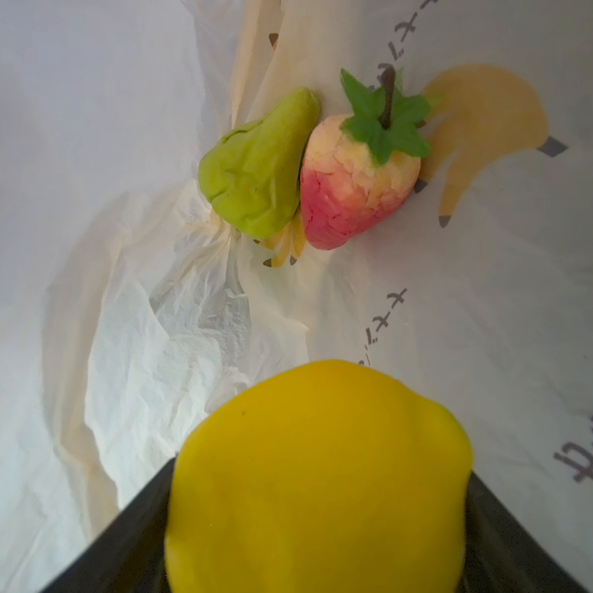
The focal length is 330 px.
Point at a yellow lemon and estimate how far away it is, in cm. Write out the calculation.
Pixel: (323, 472)
Edge pixels: (173, 477), (468, 477)
Apparent size = 468 - 173 = 295 px
Real size: about 6.3 cm
Distance = focal length * real size / apparent size = 330 * 6.3 / 295 = 7.0 cm
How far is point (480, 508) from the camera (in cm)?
7.2
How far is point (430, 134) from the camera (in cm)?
14.9
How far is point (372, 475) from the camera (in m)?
0.066
